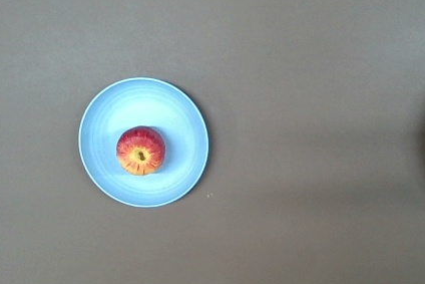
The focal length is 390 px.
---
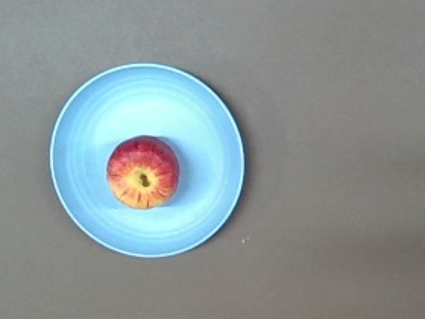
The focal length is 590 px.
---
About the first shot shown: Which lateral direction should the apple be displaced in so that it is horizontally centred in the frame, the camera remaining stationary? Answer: right
